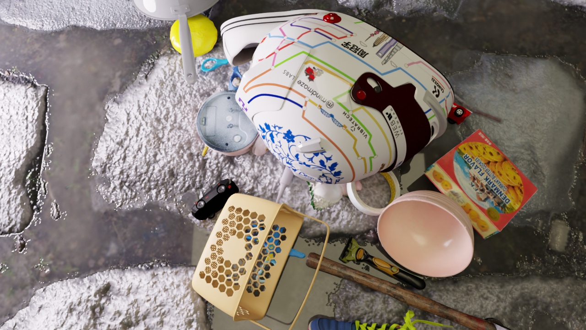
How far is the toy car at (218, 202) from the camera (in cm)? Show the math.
Edges: (232, 181), (195, 218)
True size across the view ~ 9.3 cm
Size in pixels = sqrt((232 - 195)**2 + (218 - 181)**2) = 52 px
Focal length ~ 420 px
Distance = focal length * true size / size in pixels = 420 * 9.3 / 52 = 75.1 cm
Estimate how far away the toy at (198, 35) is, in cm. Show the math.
Edges: (169, 35), (217, 35)
True size across the view ~ 9.5 cm
Size in pixels = 217 - 169 = 48 px
Distance = focal length * true size / size in pixels = 420 * 9.5 / 48 = 83.1 cm
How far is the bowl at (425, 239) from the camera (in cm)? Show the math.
Edges: (377, 234), (473, 234)
True size across the view ~ 15.4 cm
Size in pixels = 473 - 377 = 96 px
Distance = focal length * true size / size in pixels = 420 * 15.4 / 96 = 67.4 cm
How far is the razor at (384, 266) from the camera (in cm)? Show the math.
Edges: (346, 243), (422, 289)
True size across the view ~ 14.9 cm
Size in pixels = sqrt((422 - 346)**2 + (289 - 243)**2) = 89 px
Distance = focal length * true size / size in pixels = 420 * 14.9 / 89 = 70.3 cm
